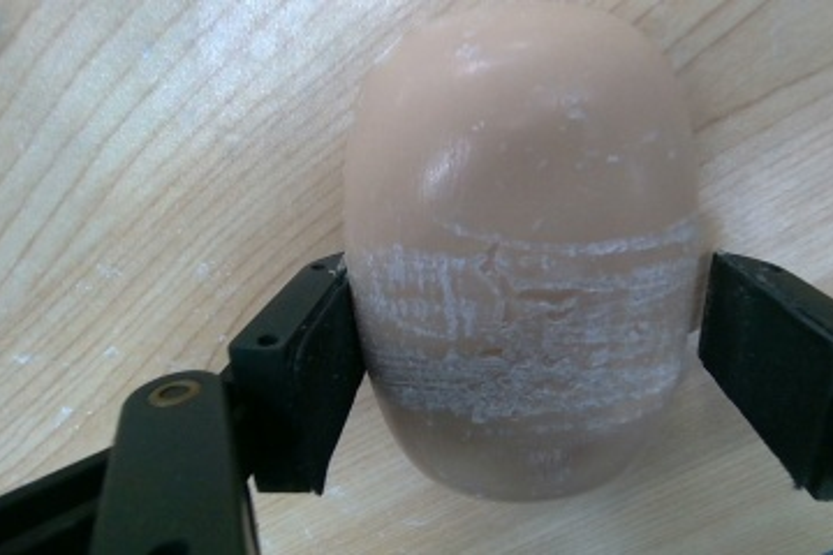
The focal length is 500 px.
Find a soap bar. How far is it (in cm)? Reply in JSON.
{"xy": [521, 167], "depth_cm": 6.3}
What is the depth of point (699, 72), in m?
0.086
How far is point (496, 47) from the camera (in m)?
0.062
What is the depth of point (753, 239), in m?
0.098
